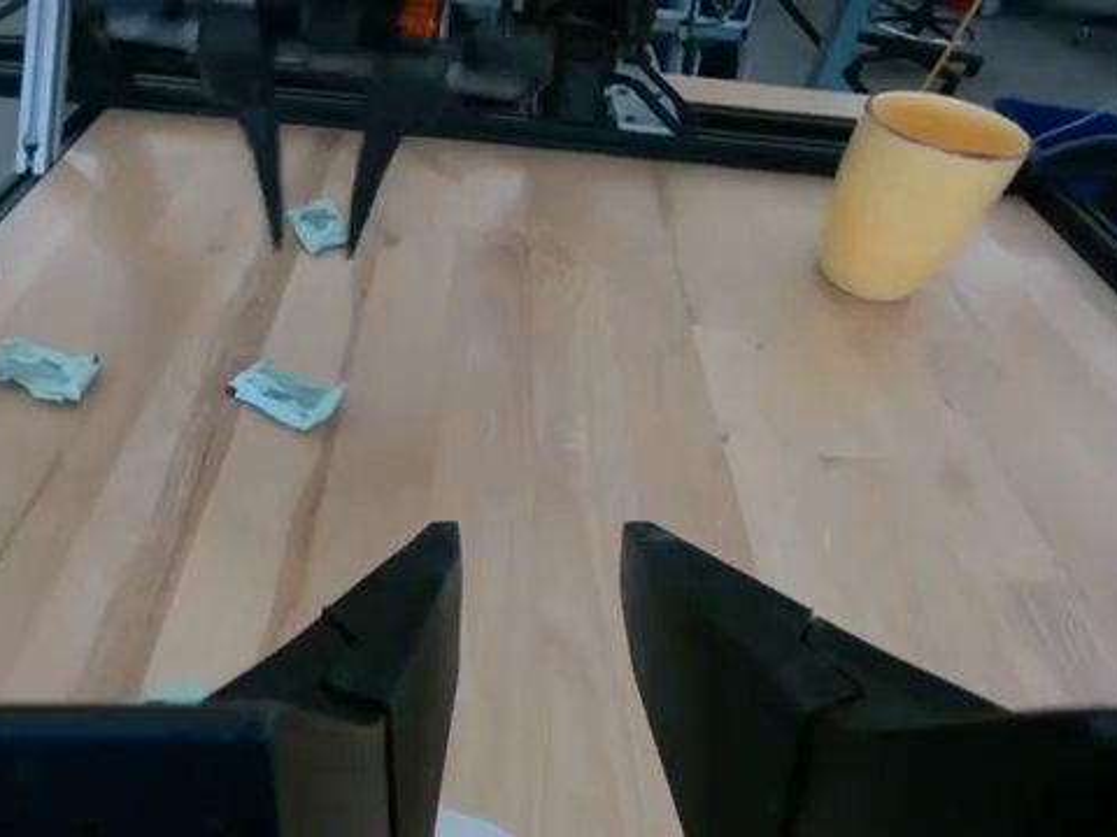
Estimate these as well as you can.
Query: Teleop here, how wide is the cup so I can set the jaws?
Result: 8.2cm
